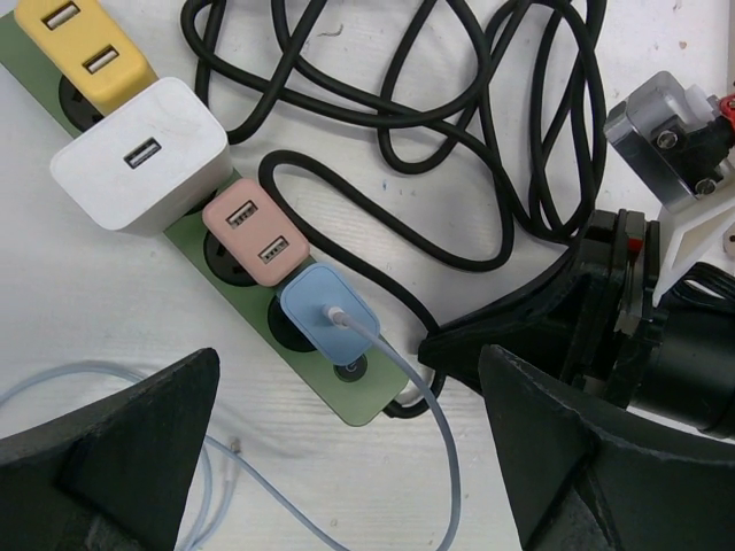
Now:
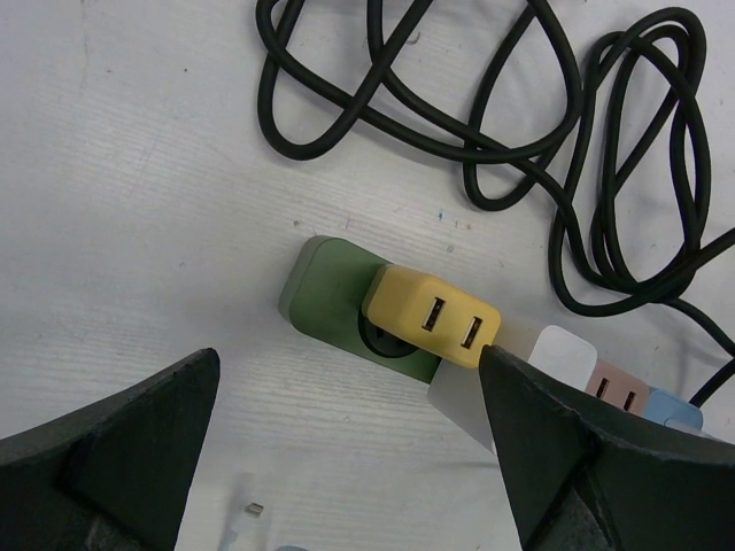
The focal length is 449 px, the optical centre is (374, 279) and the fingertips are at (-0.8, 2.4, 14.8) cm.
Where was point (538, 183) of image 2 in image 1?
[459, 142]
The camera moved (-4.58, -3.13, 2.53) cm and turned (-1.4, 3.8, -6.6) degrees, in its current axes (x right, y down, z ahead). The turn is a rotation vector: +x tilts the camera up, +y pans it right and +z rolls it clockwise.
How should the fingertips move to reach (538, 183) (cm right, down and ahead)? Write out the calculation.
Match in image 1: (459, 142)
Lens distortion: small
Corrected for the turn = (459, 142) rotated by (1.4, -3.8, 6.6) degrees = (445, 141)
Disparity in x = 445 − 538 = -93 px
Pixels from centre = 445 − 374 = 71 px
Depth = (focal length × move right − pixels from centre × move ahead) / disparity = (449 × (-4.58) − 71 × 2.53) / (-93) = (-2056.42 − 179.63) / (-93) = -2236.05 / (-93) = 24.0 cm
Right of the camera = (x − centre x) × depth / focal length = (538 − 374) × 24.0 / 449 = 8.8 cm
Down from the camera = (y − centre y) × depth / focal length = (183 − 279) × 24.0 / 449 = -5.1 cm
From the fingertips = (right, down, depth) − fingertips = (8.8, -5.1, 24.0) − (-0.8, 2.4, 14.8) = (9.6, -7.5, 9.2) cm
If I closed now, would that point be between the fingertips? no
